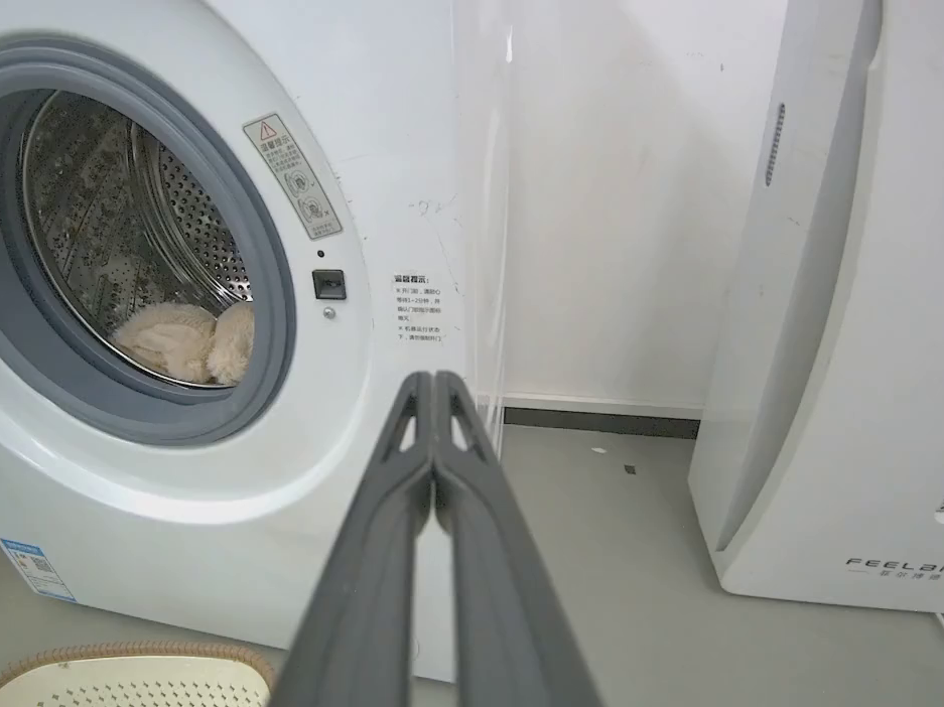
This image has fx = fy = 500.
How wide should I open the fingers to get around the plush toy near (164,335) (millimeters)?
81 mm

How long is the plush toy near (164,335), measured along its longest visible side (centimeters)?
12.2 cm

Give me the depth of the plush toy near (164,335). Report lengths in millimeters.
569 mm

